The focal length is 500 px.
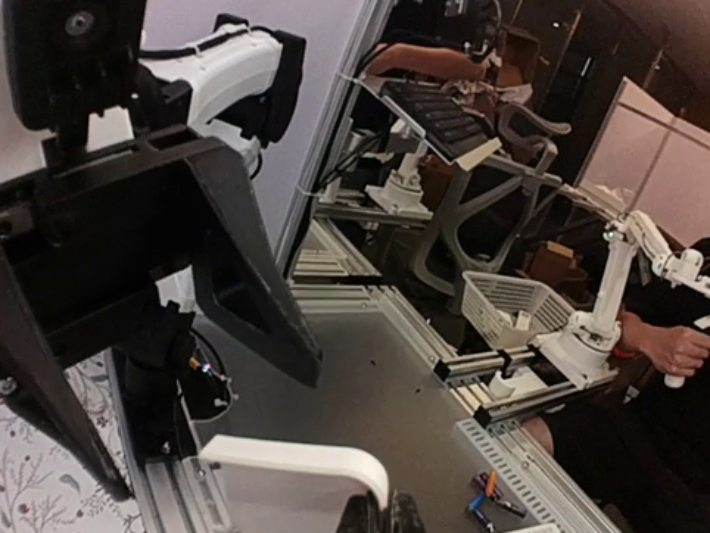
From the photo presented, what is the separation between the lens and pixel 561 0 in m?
3.860

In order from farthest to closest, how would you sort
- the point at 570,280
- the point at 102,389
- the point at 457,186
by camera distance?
the point at 570,280
the point at 457,186
the point at 102,389

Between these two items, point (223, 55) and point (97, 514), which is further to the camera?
point (97, 514)

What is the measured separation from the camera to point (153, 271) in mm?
181

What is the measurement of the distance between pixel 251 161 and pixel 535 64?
14.414 ft

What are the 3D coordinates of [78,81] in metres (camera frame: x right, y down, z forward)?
(-0.074, -0.049, 0.115)

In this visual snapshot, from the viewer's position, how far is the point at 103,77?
0.391 feet

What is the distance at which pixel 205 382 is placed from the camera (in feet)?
1.999

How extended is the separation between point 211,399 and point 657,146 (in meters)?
3.656

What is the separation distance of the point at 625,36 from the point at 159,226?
5.368 m

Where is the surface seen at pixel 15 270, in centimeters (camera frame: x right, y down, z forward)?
(-10.8, 0.2, 13.5)

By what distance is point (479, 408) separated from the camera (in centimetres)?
72.9

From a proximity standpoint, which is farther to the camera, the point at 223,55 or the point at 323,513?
the point at 223,55

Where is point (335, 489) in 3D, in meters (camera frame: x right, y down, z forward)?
(-0.004, 0.045, 0.094)

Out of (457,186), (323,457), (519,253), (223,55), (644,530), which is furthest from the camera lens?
(519,253)

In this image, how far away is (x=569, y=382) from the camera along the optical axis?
2.916 ft

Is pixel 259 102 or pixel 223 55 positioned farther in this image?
pixel 259 102

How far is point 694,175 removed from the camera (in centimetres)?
293.4

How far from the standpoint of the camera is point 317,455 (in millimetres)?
94

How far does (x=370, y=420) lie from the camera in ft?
2.170

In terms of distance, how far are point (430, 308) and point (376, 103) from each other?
48.59 inches

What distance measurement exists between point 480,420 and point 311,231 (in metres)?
0.581

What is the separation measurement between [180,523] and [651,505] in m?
0.801
